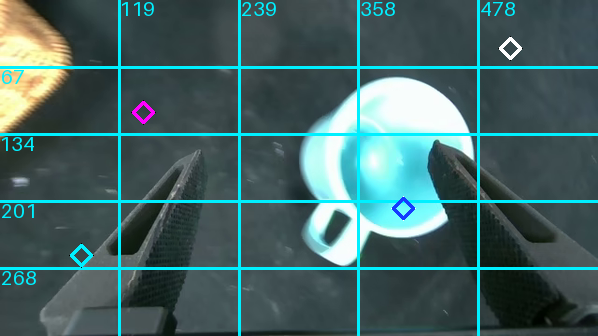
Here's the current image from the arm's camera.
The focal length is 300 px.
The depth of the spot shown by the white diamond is 28.0 centimetres.
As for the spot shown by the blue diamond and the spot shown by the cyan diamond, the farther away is the spot shown by the cyan diamond.
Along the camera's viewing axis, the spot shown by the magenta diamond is 22.1 centimetres out.
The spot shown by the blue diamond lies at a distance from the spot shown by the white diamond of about 22.5 centimetres.
